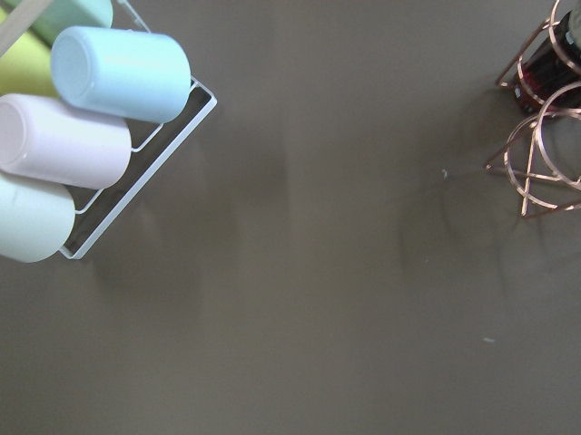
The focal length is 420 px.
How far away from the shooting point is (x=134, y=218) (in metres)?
0.448

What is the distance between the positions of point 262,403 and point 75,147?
0.283m

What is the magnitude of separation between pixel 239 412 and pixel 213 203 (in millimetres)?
209

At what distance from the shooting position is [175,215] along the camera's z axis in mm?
443

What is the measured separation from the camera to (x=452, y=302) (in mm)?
402

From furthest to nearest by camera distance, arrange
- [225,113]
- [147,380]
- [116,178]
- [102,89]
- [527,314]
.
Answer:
[225,113] > [147,380] > [527,314] > [116,178] > [102,89]

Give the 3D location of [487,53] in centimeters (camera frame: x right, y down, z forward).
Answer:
(20.3, -17.2, 43.4)

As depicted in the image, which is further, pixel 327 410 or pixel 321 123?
pixel 321 123

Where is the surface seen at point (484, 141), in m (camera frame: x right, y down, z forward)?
(0.193, -0.078, 0.421)

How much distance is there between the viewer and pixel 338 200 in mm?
428

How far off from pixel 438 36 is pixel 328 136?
0.157 metres

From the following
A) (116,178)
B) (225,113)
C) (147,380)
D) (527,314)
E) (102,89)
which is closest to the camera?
(102,89)

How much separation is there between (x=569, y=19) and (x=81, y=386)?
1.794ft

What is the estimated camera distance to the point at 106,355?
42.9 centimetres

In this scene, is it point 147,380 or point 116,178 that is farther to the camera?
point 147,380

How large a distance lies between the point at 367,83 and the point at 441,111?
0.081m

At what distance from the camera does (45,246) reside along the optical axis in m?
0.349

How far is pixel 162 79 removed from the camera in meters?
0.336

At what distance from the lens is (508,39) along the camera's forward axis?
43.4cm

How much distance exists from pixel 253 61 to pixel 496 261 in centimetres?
32.3

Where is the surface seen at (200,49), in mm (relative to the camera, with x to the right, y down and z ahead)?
(-101, -190, 469)

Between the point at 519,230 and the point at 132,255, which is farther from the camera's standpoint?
the point at 132,255

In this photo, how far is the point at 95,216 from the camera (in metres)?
0.450
